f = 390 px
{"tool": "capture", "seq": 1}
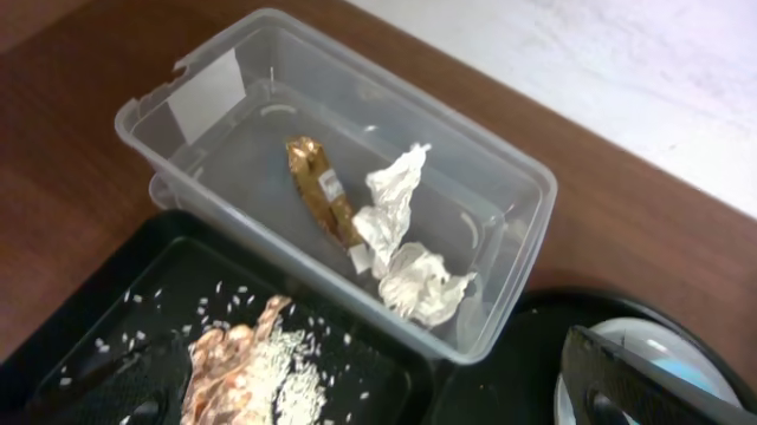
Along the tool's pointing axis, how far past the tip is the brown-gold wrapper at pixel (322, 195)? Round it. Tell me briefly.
Estimated 0.27 meters.
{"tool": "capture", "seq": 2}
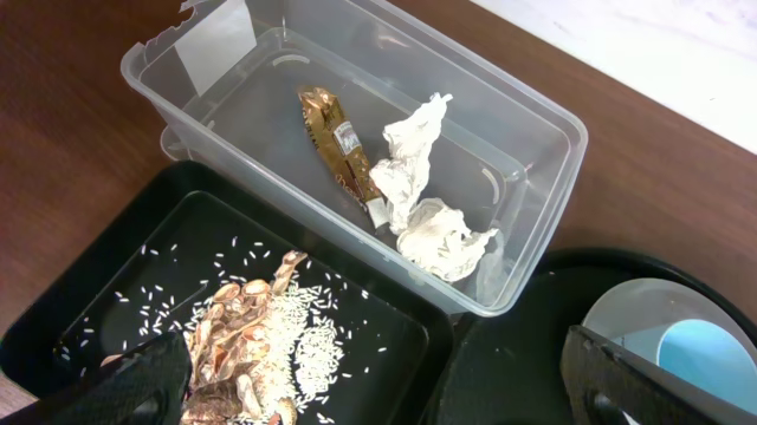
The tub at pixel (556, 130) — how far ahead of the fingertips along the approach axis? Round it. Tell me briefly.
Roughly 0.25 meters.
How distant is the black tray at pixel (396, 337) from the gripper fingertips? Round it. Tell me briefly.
The fingertips are 0.24 meters from the black tray at pixel (396, 337).
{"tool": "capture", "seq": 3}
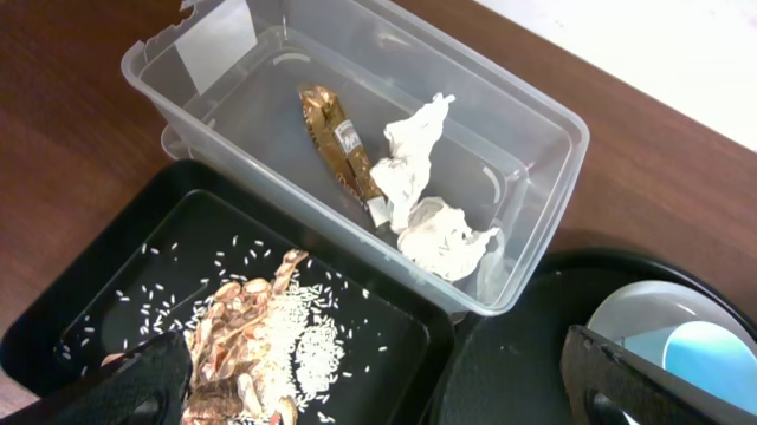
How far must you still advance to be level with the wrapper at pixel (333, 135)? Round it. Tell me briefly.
Around 0.29 meters forward.
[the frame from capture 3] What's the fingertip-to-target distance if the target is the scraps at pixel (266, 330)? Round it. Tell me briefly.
Looks like 0.24 meters.
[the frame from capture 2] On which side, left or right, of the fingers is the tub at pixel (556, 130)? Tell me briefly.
Right, no doubt.
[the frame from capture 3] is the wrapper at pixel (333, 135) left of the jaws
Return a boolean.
true
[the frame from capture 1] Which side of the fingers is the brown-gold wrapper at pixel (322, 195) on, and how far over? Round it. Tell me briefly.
0.05 meters left, roughly.
